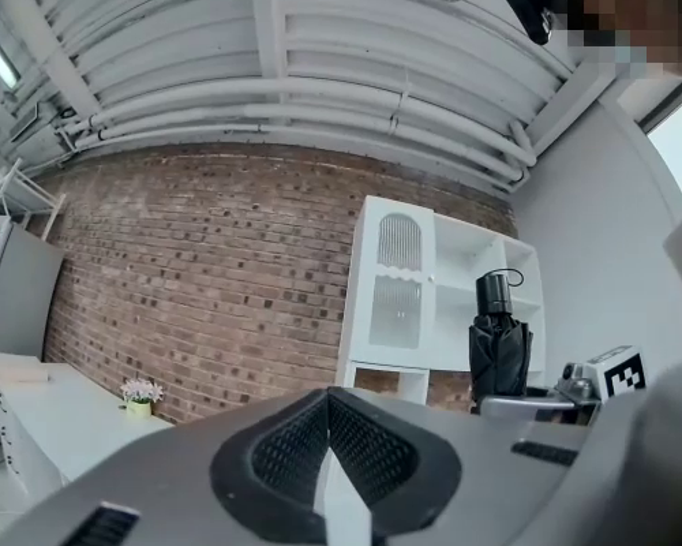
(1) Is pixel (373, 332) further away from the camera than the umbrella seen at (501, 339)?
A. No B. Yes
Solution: B. Yes
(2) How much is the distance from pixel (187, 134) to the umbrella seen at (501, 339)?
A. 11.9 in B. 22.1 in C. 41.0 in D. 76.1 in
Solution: D. 76.1 in
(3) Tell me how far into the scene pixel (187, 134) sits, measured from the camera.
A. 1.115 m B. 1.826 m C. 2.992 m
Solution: A. 1.115 m
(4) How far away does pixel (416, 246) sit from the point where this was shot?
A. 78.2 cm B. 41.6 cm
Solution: A. 78.2 cm
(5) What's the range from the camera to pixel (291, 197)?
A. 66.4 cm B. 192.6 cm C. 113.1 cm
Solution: C. 113.1 cm
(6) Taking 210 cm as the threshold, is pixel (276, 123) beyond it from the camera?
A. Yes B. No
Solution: B. No
